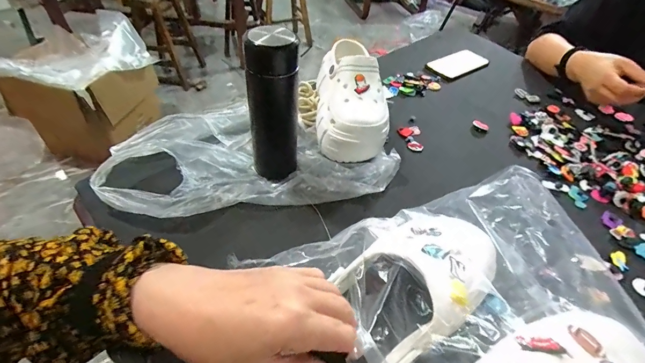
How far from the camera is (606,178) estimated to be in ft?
1.723

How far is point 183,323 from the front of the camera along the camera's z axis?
198 mm

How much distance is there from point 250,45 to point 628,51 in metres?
0.894

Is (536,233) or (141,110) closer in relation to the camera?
(536,233)

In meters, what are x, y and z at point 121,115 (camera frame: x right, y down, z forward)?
(-0.950, -0.313, 1.569)

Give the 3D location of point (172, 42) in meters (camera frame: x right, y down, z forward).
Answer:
(-0.843, -0.782, 1.865)

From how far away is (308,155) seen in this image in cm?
50.7

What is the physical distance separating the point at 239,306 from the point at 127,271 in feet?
0.272

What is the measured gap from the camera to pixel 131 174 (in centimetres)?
47.7

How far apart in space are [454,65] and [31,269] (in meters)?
0.815

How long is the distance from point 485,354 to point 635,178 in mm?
503

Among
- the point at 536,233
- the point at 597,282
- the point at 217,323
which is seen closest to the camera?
the point at 217,323

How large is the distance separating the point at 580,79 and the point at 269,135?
1.949ft

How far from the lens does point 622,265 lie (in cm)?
42.1

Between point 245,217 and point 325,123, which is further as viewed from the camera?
point 325,123

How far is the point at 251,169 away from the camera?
50.1cm

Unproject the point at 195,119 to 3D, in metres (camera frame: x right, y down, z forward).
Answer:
(-0.200, -0.098, 0.523)

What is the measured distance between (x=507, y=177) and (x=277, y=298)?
1.033ft

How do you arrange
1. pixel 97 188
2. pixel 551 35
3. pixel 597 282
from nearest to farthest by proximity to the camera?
pixel 597 282
pixel 97 188
pixel 551 35

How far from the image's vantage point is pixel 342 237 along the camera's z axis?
30.0 centimetres

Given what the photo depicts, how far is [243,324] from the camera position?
0.639 ft

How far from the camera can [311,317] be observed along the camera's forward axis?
7.87 inches

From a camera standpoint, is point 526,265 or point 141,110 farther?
point 141,110
